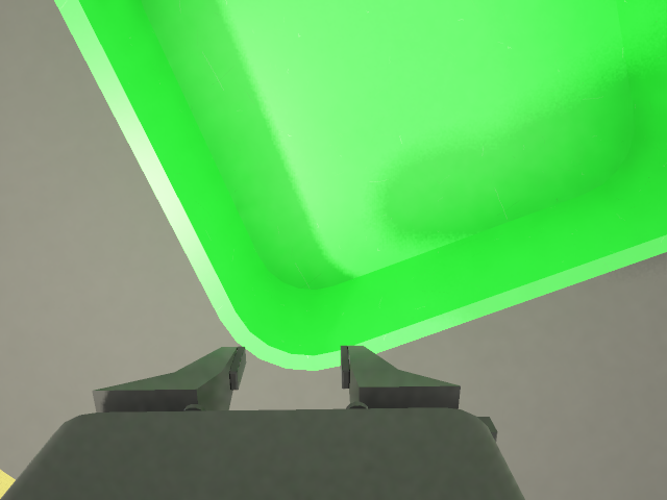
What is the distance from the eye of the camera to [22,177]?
0.247 metres

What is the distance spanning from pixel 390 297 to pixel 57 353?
217 mm

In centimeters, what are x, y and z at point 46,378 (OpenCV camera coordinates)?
(-18.8, 8.4, 28.7)

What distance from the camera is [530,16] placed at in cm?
22.7

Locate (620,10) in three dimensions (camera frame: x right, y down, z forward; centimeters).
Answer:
(14.7, -12.3, 22.5)

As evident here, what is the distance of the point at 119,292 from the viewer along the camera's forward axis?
27.0 centimetres

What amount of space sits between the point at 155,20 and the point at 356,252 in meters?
0.162

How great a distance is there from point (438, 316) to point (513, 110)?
0.416 feet

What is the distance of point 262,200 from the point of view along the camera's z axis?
0.252m

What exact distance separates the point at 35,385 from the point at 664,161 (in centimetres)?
39.3

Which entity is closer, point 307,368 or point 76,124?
point 307,368

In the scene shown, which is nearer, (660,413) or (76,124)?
(76,124)

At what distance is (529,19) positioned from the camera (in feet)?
0.746

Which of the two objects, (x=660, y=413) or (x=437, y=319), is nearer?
(x=437, y=319)

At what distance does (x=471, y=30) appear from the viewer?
228 mm

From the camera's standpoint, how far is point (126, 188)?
25.1cm

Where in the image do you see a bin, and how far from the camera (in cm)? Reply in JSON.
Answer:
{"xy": [389, 153], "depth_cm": 24.6}

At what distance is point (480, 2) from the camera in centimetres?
22.4
